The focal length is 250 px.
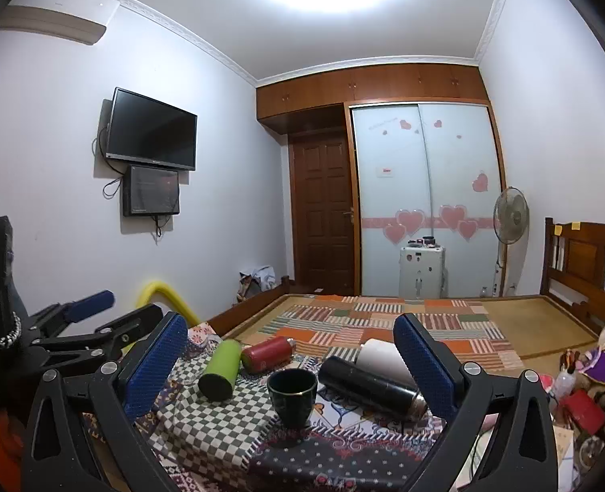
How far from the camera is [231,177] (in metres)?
2.13

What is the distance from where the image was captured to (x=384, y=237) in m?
2.25

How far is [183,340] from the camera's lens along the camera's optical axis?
0.321 feet

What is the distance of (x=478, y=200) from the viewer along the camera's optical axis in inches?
72.95

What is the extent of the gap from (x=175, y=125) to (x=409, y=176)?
78.14 inches

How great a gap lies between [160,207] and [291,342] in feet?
3.96

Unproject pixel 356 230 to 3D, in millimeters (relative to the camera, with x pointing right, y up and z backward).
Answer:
(511, 148, -2316)

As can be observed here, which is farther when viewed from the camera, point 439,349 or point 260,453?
point 260,453

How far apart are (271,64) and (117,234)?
2.22 meters

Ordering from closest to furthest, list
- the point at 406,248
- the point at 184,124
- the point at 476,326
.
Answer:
the point at 476,326
the point at 184,124
the point at 406,248

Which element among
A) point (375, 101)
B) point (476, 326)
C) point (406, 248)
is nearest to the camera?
point (476, 326)

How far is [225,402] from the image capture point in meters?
0.37

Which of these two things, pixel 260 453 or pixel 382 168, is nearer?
pixel 260 453

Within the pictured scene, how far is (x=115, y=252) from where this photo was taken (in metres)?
1.07

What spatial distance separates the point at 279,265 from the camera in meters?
3.07

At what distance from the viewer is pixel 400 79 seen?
1932mm

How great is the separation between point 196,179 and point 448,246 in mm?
2226

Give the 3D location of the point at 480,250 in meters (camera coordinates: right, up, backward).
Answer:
(1.674, -0.035, -1.888)

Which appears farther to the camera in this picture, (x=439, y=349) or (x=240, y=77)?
(x=240, y=77)

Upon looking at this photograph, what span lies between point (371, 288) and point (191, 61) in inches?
104.05

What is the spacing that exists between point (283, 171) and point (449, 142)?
6.801 feet

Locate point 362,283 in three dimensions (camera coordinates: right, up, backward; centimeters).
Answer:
(59.1, -36.6, -236.3)

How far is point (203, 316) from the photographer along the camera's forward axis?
175.5 cm
